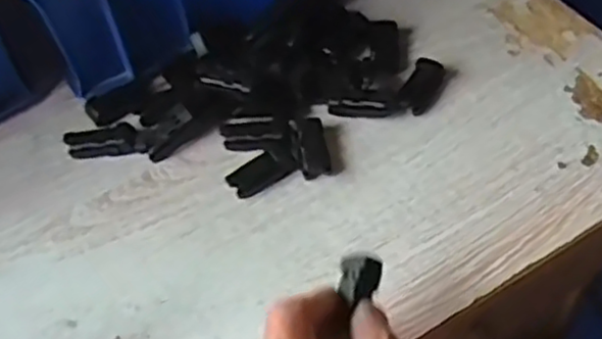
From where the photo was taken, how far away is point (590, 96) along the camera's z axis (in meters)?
0.508

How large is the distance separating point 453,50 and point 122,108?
0.246 metres

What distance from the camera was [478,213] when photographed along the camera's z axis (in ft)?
1.487

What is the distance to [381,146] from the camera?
0.497 m

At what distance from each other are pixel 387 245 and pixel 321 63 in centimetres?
16.4

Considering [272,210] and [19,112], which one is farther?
[19,112]

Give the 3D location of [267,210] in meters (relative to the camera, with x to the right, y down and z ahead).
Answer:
(-0.022, 0.027, 0.471)

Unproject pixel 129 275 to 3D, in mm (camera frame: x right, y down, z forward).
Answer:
(-108, 66, 454)

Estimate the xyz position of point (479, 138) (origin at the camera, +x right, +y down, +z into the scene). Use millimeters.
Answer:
(122, -21, 496)

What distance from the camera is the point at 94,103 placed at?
1.730 feet

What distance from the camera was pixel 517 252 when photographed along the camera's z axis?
437mm

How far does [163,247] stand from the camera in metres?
0.464

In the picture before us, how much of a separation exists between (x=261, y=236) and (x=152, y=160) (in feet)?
0.327

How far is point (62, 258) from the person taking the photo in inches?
18.21

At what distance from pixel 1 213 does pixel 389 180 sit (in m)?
0.260

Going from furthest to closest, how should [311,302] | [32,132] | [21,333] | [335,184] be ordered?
[32,132] → [335,184] → [21,333] → [311,302]

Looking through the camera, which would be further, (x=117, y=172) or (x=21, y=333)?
(x=117, y=172)

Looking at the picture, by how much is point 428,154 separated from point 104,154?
0.737 ft

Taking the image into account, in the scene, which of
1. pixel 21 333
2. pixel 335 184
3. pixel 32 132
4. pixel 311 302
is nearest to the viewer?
pixel 311 302

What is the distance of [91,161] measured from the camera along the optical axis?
50.9 centimetres

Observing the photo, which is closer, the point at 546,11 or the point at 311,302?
the point at 311,302

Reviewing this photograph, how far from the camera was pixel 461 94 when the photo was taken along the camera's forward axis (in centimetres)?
52.0

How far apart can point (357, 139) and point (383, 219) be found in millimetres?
68
